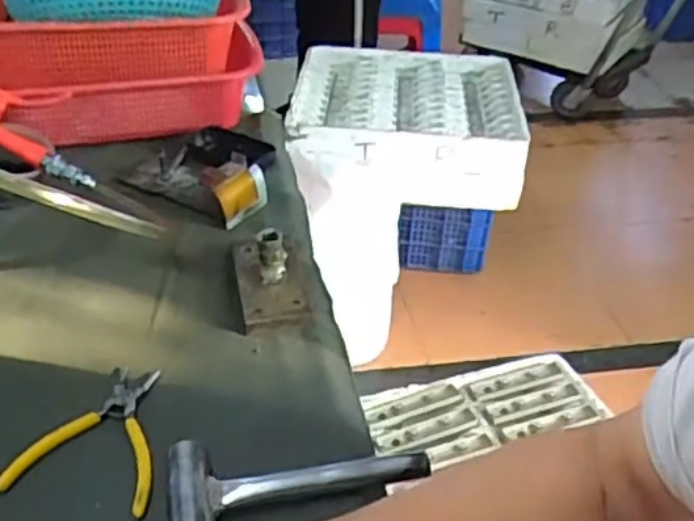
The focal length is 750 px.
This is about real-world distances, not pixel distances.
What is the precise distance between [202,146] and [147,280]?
8.85 inches

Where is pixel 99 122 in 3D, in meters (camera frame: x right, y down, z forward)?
(-0.292, -0.162, 0.876)

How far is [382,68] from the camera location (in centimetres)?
203.5

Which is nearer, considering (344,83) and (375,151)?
(375,151)

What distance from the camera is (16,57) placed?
2.732 feet

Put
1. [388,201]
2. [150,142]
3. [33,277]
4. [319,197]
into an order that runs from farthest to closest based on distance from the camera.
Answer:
[388,201] > [319,197] > [150,142] > [33,277]

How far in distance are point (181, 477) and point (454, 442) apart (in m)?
0.63

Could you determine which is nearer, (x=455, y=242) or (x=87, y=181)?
(x=87, y=181)

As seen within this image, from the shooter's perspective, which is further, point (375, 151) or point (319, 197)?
point (375, 151)

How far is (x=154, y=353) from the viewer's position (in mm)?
619

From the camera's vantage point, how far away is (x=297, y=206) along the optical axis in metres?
0.80

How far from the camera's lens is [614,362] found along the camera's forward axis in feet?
5.78

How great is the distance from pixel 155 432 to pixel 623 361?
1449 millimetres

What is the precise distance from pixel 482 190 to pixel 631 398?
1.929ft

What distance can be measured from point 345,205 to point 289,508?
111.3cm

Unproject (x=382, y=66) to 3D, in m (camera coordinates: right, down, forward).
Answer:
(0.095, -0.525, 2.034)

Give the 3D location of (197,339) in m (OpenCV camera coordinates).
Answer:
(-0.128, 0.067, 0.638)

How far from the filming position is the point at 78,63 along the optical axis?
852 millimetres

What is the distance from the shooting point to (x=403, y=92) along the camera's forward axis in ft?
6.25

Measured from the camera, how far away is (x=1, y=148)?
783 millimetres

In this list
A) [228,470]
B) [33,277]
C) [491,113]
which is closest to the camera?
[228,470]

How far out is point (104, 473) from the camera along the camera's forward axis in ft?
1.73

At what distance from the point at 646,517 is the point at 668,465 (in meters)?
0.07
